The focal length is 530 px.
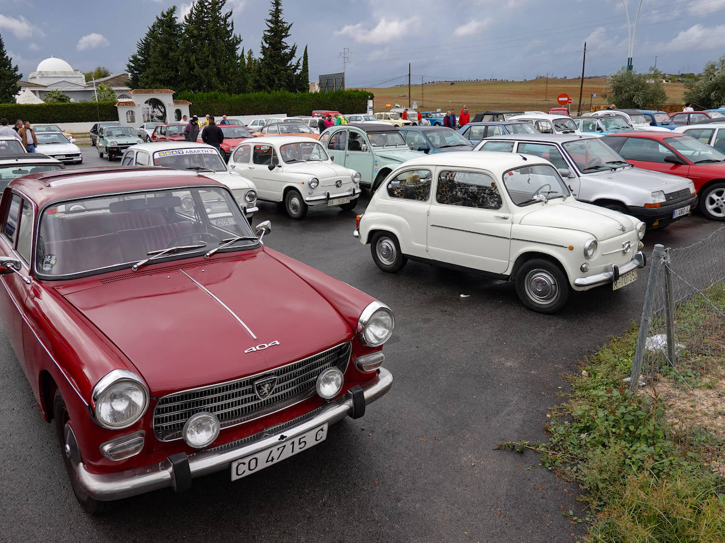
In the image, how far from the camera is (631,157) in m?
11.2

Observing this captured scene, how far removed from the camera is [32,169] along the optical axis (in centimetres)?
907

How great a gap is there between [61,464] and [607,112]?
23057mm

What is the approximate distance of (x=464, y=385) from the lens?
473 cm

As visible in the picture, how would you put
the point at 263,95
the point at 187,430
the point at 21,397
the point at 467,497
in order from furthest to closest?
the point at 263,95 > the point at 21,397 > the point at 467,497 > the point at 187,430

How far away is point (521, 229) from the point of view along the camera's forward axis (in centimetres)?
618

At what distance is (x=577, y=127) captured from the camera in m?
19.2

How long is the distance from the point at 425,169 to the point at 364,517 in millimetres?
4897

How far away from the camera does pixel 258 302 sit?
11.3ft

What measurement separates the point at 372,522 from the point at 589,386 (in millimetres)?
2349

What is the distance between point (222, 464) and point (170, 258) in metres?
1.65

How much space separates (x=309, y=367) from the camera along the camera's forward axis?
323 centimetres

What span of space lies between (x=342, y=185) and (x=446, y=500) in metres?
9.15

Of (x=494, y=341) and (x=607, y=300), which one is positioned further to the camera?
(x=607, y=300)

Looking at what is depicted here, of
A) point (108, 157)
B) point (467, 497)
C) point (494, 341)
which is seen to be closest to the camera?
point (467, 497)

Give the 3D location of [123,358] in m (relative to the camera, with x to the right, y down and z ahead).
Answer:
(-1.25, 0.46, 2.78)

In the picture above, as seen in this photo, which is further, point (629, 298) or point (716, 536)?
point (629, 298)

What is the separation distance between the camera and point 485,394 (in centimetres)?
457

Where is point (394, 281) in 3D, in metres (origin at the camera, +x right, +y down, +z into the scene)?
(0.45, 0.14, 7.60)

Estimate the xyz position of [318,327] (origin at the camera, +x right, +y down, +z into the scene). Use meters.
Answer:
(-0.27, 0.35, 3.30)

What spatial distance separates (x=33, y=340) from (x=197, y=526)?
1596mm

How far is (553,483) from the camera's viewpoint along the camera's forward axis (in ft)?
11.3
